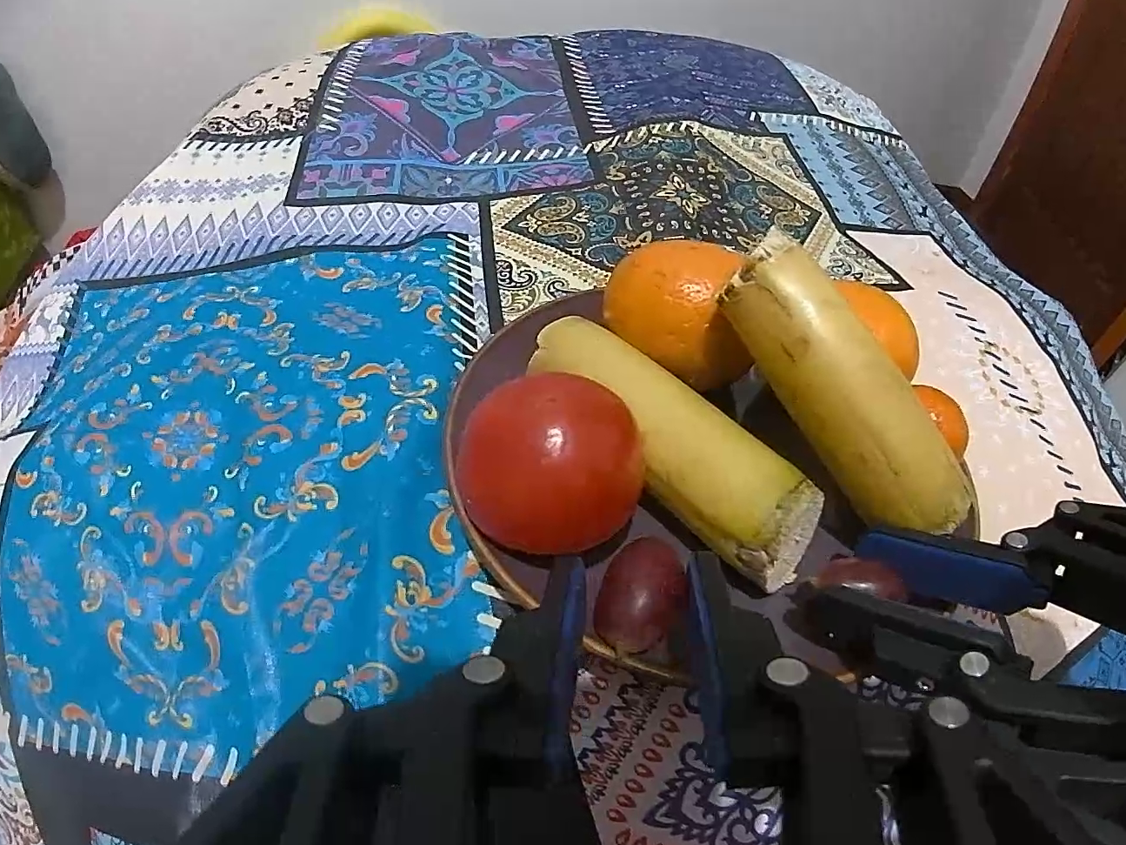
Q1. Which of the two gets the smaller horizontal pixel coordinate, the red tomato at column 548, row 472 or the orange at column 886, row 318?
A1. The red tomato.

Q2. Measuring distance in pixels from the image's bottom edge, which of the red tomato at column 548, row 472 or the orange at column 886, row 318 is closer?
A2. The red tomato.

Q3. Suppose a toy car drives from the orange at column 886, row 318 straight to the photo's left side. Does it have to cross the middle of the photo?
A3. Yes.

Q4. If the robot turns its camera a little to the right, does the patchwork cloth at column 200, row 515 move toward the middle of the view?
A4. No.

